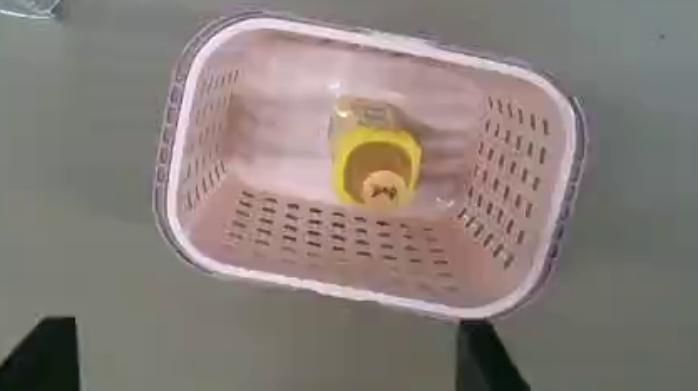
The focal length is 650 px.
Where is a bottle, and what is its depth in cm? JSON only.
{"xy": [375, 151], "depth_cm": 45.3}
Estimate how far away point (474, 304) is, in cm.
46.6
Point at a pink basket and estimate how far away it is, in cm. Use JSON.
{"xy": [248, 209], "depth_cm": 55.8}
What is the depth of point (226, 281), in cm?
66.6
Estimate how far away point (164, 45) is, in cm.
62.6
